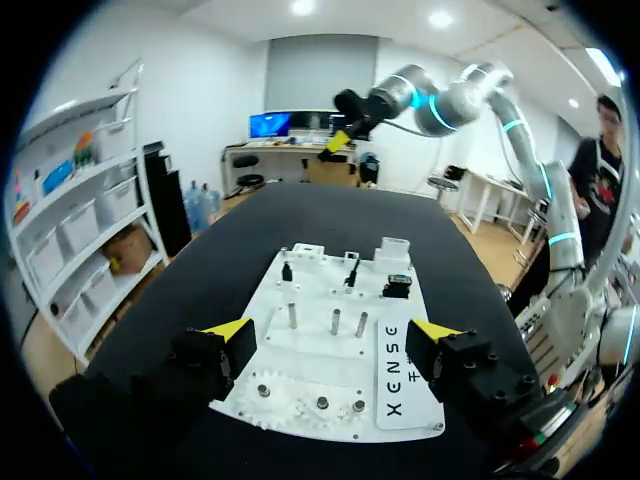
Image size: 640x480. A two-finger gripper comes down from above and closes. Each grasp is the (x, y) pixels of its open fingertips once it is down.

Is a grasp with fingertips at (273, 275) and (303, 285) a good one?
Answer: Yes

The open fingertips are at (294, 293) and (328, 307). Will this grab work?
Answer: No

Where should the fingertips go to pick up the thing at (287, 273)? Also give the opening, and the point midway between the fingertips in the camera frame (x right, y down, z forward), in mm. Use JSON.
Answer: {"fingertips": [[275, 281], [299, 279]], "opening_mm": 36, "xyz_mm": [-62, 54, 305]}

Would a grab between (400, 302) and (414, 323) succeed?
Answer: No

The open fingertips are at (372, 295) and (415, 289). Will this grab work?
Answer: Yes

